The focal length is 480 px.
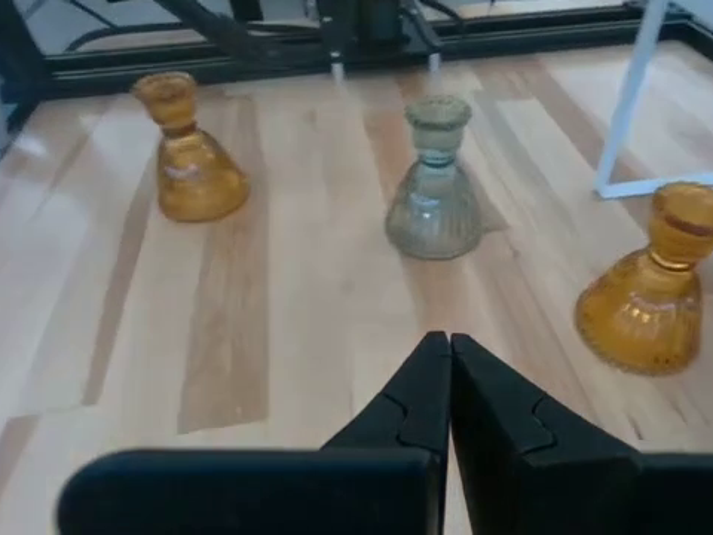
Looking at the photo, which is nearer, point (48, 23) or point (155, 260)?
point (155, 260)

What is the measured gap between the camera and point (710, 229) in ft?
0.636

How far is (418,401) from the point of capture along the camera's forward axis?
0.231 ft

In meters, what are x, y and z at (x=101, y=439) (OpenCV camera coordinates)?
(-0.125, 0.085, 0.249)

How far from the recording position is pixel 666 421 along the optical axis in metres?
0.224

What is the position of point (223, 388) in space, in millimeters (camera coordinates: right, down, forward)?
(-70, 64, 263)

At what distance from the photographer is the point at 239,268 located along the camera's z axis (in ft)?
1.075

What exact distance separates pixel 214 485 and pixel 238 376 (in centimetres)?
24.1

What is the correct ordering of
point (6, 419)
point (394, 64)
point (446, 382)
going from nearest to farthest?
point (446, 382)
point (6, 419)
point (394, 64)

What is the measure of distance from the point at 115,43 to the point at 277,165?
336 mm

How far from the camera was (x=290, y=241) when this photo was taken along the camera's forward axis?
1.121 ft

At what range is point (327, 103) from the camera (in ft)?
1.577

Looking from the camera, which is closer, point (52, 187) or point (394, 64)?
point (52, 187)

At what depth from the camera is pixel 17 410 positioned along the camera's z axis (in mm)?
265

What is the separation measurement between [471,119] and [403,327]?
9.77 inches

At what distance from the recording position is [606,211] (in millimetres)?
338

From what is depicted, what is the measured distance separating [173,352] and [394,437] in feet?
0.816

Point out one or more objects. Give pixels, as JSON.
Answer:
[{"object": "glass holders", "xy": [437, 179]}]
